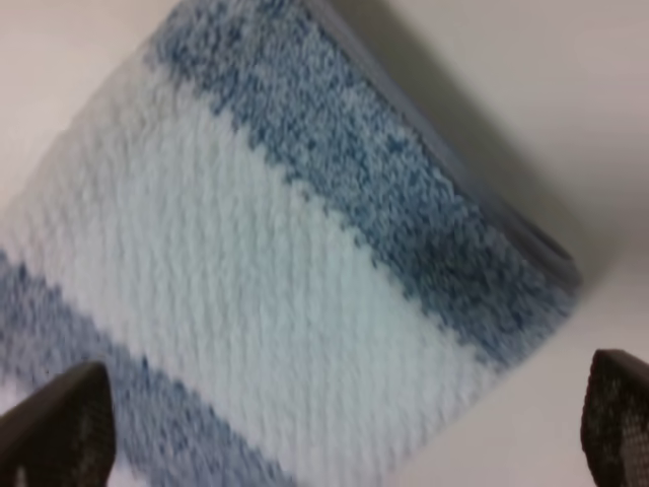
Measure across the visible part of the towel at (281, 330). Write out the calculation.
Actual size ≈ 17.7 cm
Endpoints: (78, 116), (404, 459)
Apparent size = sqrt((404 - 78)^2 + (459 - 116)^2) = 473 px
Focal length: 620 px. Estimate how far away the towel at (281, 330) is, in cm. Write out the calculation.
Depth = focal length * actual size / apparent size = 620 * 17.7 / 473 = 23.2 cm
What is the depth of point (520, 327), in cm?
21.1
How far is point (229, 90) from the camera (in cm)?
20.6
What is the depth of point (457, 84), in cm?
22.2
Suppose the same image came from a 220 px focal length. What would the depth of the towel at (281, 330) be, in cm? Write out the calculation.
Depth = focal length * actual size / apparent size = 220 * 17.7 / 473 = 8.2 cm
